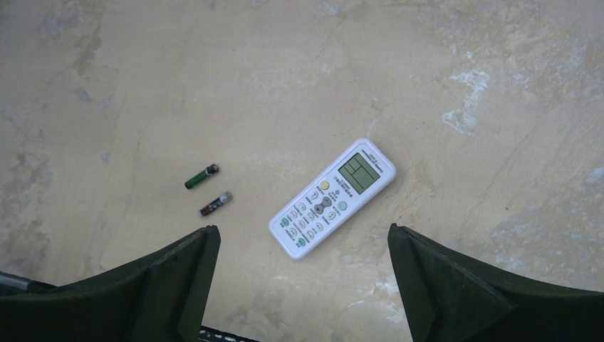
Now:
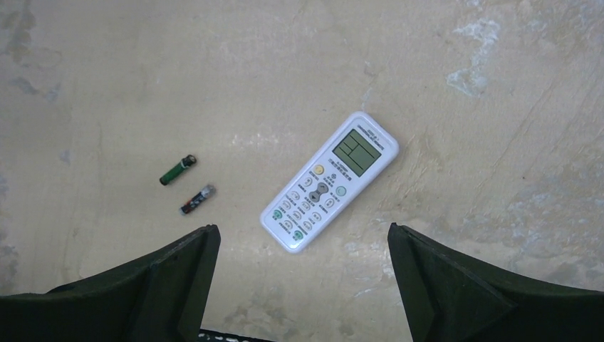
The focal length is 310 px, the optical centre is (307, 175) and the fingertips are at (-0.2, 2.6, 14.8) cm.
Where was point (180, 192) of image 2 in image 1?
[201, 196]
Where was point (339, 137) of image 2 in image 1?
[345, 159]
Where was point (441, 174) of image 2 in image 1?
[433, 200]
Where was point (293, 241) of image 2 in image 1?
[296, 247]
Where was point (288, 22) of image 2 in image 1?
[311, 60]
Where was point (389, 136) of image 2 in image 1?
[388, 161]
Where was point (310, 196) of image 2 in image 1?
[315, 208]
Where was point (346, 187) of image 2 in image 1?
[347, 202]
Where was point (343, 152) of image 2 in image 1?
[347, 172]
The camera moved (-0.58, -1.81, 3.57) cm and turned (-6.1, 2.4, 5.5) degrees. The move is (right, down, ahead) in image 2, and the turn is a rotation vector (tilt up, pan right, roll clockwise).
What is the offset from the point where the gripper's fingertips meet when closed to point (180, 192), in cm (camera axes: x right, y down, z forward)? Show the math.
Match in image 1: (201, 196)
Lens distortion: small
Corrected for the turn = (201, 196) rotated by (6.1, -2.4, -5.5) degrees = (188, 174)
Shift in y = 174 - 192 = -18 px
Pixels from centre = 174 - 175 = -1 px
Depth = (focal length × move down - pixels from centre × move ahead) / shift = (310 × (-1.81) - (-1) × 3.57) / (-18) = (-561.1 - (-3.57)) / (-18) = -557.53 / (-18) = 31.0 cm
Right of the camera = (x - centre x) × depth / focal length = (180 - 307) × 31.0 / 310 = -12.7 cm
Down from the camera = (y - centre y) × depth / focal length = (192 - 175) × 31.0 / 310 = 1.7 cm
Offset = (right, down, depth) - fingertips = (-12.7, 1.7, 31.0) - (-0.2, 2.6, 14.8) = (-12.5, -0.9, 16.2) cm
Is that point where the fingertips would close? no
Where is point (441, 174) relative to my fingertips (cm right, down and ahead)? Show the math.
Match in image 1: (433, 200)
Lens distortion: small
Corrected for the turn = (433, 200) rotated by (6.1, -2.4, -5.5) degrees = (418, 155)
Shift in x = 418 - 441 = -23 px
Pixels from centre = 418 - 307 = 111 px
Depth = (focal length × move right - pixels from centre × move ahead) / shift = (310 × (-0.58) - 111 × 3.57) / (-23) = (-179.8 - 396.27) / (-23) = -576.07 / (-23) = 25.0 cm
Right of the camera = (x - centre x) × depth / focal length = (441 - 307) × 25.0 / 310 = 10.8 cm
Down from the camera = (y - centre y) × depth / focal length = (174 - 175) × 25.0 / 310 = -0.1 cm
Offset = (right, down, depth) - fingertips = (10.8, -0.1, 25.0) - (-0.2, 2.6, 14.8) = (11.0, -2.7, 10.2) cm
Is that point where the fingertips would close? no
